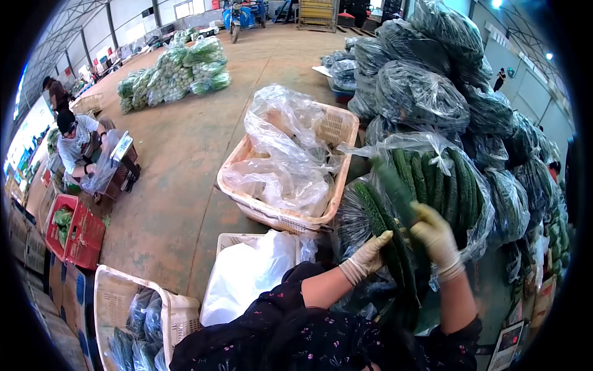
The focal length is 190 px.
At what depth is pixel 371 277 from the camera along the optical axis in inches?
23.23

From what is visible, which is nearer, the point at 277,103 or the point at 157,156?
the point at 277,103

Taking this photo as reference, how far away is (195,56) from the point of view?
1401 millimetres

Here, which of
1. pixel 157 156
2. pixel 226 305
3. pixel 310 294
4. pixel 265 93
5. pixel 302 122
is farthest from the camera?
pixel 157 156

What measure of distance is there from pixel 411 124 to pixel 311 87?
1362mm

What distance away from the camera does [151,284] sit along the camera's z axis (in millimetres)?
431

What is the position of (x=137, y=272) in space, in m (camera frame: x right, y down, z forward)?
(-0.882, 0.525, 0.710)

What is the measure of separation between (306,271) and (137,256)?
1038 mm

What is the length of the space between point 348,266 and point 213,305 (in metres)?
0.537

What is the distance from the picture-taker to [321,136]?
115.4 centimetres

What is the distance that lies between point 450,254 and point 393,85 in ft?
2.152

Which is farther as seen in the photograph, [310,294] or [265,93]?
[265,93]

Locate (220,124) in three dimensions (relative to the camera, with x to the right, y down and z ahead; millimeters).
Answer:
(-568, -449, 1385)

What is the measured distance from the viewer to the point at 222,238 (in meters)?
0.750

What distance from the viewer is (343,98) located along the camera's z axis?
159.3 centimetres

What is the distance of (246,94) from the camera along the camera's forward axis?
1.710m

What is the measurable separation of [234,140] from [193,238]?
29.78 inches

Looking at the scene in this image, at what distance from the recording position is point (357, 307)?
0.654 meters

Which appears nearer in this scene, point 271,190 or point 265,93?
point 271,190

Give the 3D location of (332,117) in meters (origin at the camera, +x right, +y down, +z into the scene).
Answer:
(0.232, -0.358, 1.019)

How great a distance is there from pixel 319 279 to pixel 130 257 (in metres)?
1.154

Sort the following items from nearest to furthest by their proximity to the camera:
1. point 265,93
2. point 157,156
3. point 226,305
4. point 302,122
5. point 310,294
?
point 310,294 → point 226,305 → point 265,93 → point 302,122 → point 157,156

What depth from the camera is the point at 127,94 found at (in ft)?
5.052
